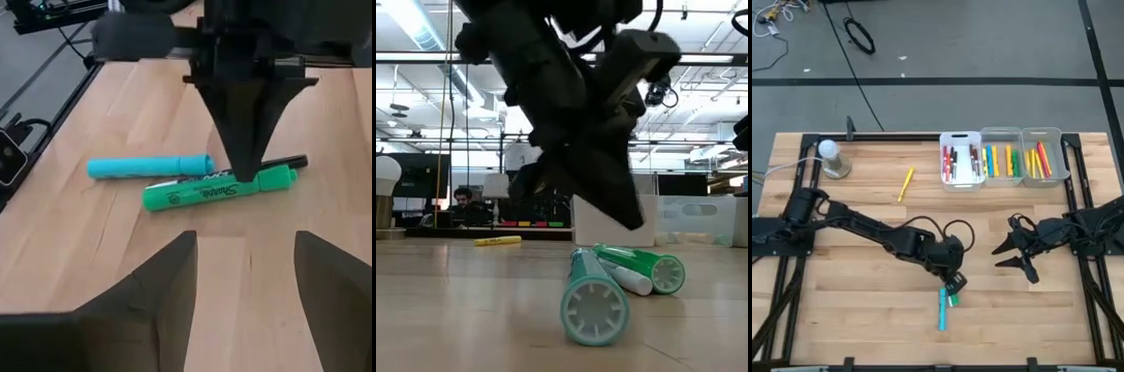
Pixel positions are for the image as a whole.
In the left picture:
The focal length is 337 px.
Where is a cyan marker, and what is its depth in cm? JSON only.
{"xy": [151, 166], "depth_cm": 29.4}
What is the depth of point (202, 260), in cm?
23.3
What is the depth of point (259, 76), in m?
0.207
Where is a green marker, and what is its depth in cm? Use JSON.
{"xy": [219, 190], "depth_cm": 26.1}
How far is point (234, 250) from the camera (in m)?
0.233
